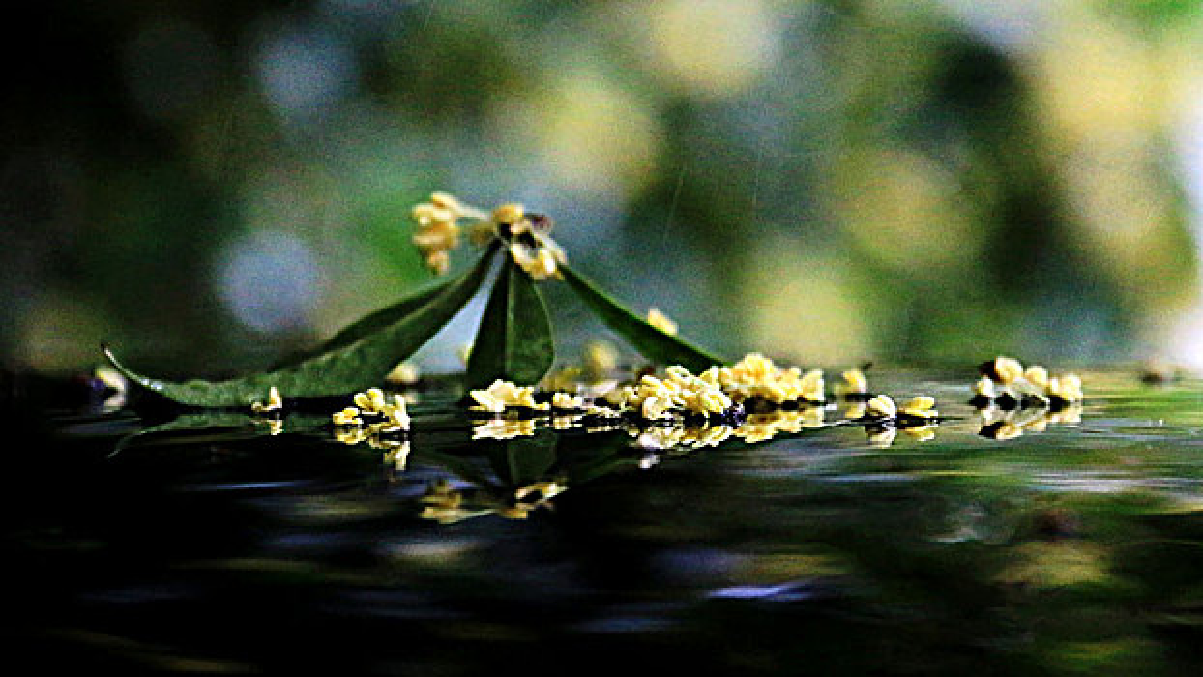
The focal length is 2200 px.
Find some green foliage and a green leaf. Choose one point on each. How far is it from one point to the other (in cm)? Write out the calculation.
Green foliage: at (418, 323), depth ≈ 36.0 cm
Green leaf: at (333, 362), depth ≈ 36.1 cm
Offset across the image ≈ 1.5 cm
Depth offset = 36.1 − 36.0 = 0.1 cm
Total distance = √(offset across the image² + depth offset²) = √(1.5² + 0.1²) = 1.5 cm
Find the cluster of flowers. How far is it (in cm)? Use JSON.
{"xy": [486, 231], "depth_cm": 35.8}
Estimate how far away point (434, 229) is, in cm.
36.1
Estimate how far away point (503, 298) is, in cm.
35.8
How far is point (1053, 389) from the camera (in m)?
0.37
